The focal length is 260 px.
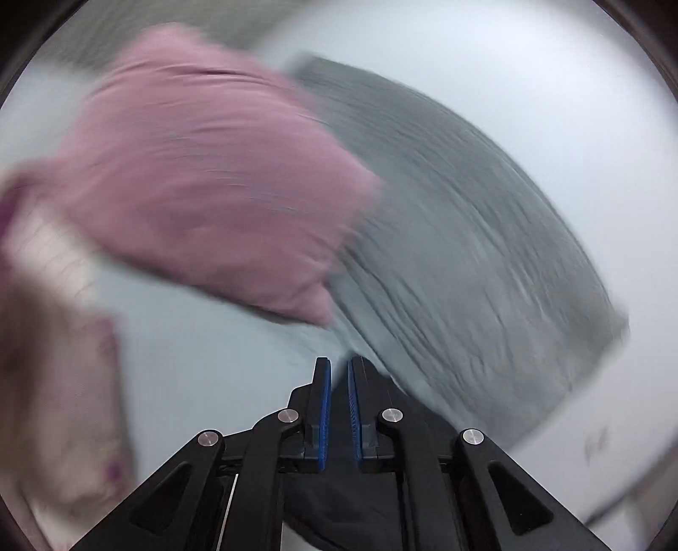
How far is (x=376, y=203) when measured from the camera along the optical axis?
0.700 meters

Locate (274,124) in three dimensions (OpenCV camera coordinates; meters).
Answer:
(-0.112, -0.289, 0.367)

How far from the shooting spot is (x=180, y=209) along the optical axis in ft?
1.023

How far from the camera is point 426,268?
62.3 cm

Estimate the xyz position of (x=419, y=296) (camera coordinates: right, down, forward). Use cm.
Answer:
(19.5, 0.9, 61.9)

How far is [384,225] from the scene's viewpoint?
0.680 metres

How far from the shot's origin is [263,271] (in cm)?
41.7

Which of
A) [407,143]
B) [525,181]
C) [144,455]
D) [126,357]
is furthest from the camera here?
[407,143]

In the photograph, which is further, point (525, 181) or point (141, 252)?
point (525, 181)

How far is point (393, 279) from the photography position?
650mm

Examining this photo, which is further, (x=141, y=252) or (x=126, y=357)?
(x=141, y=252)

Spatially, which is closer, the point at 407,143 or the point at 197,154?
the point at 197,154

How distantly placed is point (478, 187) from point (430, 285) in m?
0.310

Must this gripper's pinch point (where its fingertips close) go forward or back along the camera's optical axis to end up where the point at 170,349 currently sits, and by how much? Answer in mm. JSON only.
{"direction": "forward", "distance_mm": 124}

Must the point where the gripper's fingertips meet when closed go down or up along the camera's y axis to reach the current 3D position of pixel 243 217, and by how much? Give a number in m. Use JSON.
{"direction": "up", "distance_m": 0.154}

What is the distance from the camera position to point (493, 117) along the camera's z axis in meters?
0.584

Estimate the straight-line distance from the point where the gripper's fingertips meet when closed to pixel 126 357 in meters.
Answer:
0.246

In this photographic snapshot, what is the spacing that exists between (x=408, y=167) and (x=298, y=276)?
0.485 meters

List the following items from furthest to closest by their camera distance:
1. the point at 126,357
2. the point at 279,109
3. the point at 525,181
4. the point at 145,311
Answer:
the point at 525,181
the point at 279,109
the point at 145,311
the point at 126,357

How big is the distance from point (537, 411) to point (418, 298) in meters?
0.478

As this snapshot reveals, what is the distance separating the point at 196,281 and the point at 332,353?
0.938 ft

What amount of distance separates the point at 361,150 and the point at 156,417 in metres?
0.851

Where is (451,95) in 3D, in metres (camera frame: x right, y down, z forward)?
(0.390, -0.689, 0.649)

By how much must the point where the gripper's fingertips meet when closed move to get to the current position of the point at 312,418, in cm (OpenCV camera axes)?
(-1.1, 0.6, -4.9)

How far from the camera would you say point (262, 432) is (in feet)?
0.230

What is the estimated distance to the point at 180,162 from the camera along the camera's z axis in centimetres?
29.9

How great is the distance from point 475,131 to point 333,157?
1.674ft
